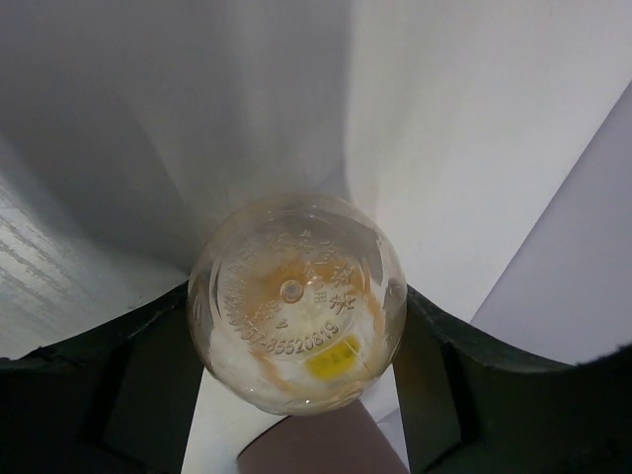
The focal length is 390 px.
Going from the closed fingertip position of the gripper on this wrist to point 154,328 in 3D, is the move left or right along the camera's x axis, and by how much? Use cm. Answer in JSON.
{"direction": "left", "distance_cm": 3.1}

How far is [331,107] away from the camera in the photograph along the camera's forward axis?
4.52 inches

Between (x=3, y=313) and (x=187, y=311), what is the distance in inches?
2.11

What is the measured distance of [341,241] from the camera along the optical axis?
4.23 inches

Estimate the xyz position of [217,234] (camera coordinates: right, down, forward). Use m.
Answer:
(-0.030, -0.002, 0.120)

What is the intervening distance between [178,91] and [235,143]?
0.022m

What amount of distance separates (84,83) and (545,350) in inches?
19.53

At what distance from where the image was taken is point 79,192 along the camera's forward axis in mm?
94

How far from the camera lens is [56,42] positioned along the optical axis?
0.228ft

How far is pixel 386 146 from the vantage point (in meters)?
0.143

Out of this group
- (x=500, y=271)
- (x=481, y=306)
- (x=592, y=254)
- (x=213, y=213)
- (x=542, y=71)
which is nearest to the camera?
(x=213, y=213)

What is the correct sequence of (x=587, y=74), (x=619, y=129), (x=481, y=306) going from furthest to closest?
(x=481, y=306) > (x=619, y=129) > (x=587, y=74)

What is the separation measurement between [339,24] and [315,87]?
0.017 m

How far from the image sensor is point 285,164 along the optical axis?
12.3cm

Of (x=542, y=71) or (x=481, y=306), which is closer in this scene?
(x=542, y=71)

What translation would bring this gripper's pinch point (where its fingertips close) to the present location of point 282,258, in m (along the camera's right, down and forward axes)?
(-0.003, -0.012, -0.044)

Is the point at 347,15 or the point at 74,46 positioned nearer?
the point at 74,46

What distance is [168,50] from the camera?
0.263 ft

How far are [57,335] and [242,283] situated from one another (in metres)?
0.071

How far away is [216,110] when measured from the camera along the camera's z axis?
0.096 metres

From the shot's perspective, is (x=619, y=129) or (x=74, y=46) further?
(x=619, y=129)

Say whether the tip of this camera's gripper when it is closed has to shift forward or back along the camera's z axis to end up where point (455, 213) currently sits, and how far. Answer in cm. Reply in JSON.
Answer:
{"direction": "forward", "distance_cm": 7.5}

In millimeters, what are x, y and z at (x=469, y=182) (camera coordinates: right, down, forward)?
(81, -31, 203)

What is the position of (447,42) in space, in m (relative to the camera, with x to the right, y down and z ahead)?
(0.041, -0.062, 0.120)

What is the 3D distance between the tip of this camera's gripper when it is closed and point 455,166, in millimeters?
94

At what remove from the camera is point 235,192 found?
12.0cm
